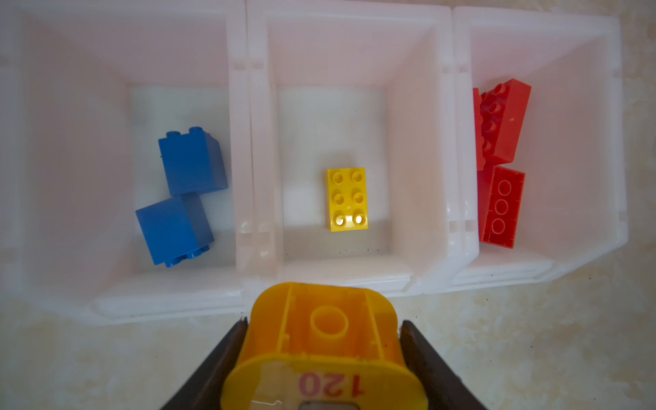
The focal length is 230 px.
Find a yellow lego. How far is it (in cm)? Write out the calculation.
Location: (347, 180)
Endpoints: (327, 200), (366, 198)
Span in the image = sqrt((366 - 327)^2 + (200 - 198)^2) = 39 px
Real span ≈ 3.2 cm
Distance = focal length * real span / span in the image = 230 * 3.2 / 39 = 18.9 cm
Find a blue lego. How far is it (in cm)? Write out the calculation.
Location: (174, 222)
Endpoints: (165, 200), (186, 258)
Span in the image = sqrt((186 - 165)^2 + (258 - 200)^2) = 62 px
Real span ≈ 4.2 cm
Distance = focal length * real span / span in the image = 230 * 4.2 / 62 = 15.6 cm
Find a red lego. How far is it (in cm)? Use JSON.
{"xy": [500, 181], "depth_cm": 19.9}
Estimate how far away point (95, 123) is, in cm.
16.6
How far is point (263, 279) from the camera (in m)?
0.134
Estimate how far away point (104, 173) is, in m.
0.173
